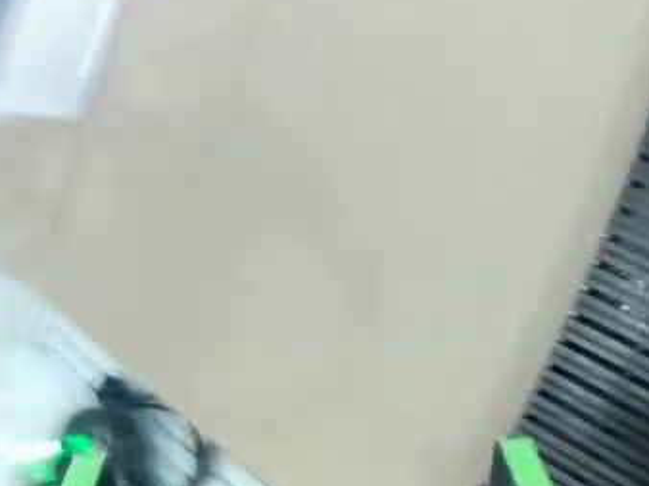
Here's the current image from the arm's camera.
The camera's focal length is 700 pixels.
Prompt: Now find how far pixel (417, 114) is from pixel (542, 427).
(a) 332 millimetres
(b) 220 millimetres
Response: b

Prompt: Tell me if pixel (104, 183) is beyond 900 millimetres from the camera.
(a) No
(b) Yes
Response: a

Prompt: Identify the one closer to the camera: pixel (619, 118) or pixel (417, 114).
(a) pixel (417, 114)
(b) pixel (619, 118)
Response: b

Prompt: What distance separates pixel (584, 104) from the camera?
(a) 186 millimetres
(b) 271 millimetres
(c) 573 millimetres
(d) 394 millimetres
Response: d

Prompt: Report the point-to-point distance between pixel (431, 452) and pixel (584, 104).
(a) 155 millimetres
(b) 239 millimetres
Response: b

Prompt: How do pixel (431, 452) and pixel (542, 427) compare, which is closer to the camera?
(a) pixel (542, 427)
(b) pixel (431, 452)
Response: a

